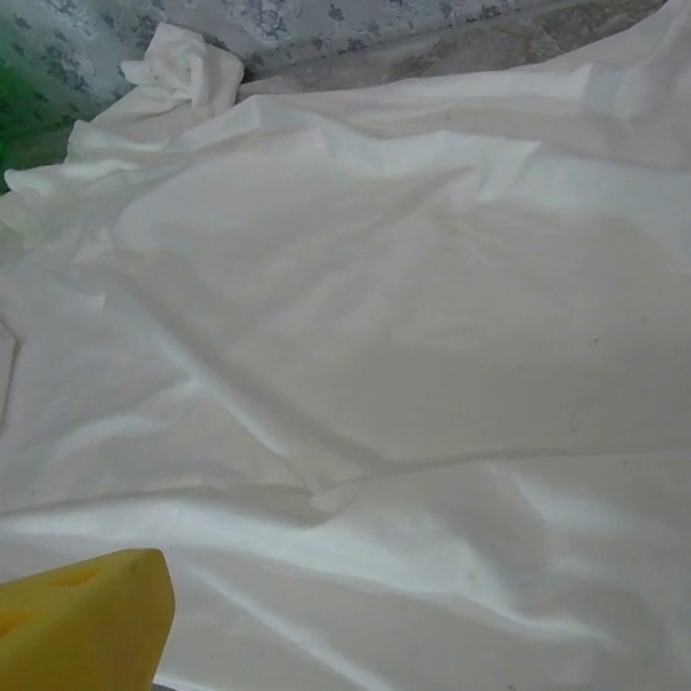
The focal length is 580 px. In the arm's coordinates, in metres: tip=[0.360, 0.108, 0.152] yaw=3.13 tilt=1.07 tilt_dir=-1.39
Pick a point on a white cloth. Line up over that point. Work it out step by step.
White cloth: pixel (417, 355)
Where the gripper would land: (561, 662)
Error right in the image: about -0.051 m
Error up in the image: about 0.136 m
Image right, in the arm's axes = (cos(yaw), sin(yaw)) = (cos(3.13), sin(3.13)) = (-1.000, 0.012)
Image up, in the arm's axes = (-sin(yaw), cos(yaw)) = (-0.012, -1.000)
Move = error right * image right + error up * image up = -0.051 * (-1.000, 0.012) + 0.136 * (-0.012, -1.000) = (0.049, -0.137) m
New position = tip + move = (0.360, 0.108) + (0.049, -0.137) = (0.409, -0.029) m
Length of the move = sqrt(0.049^2 + (-0.137)^2) = 0.145 m
Lined up before the move (within 0.02 m)? 0.145 >= 0.02, so no
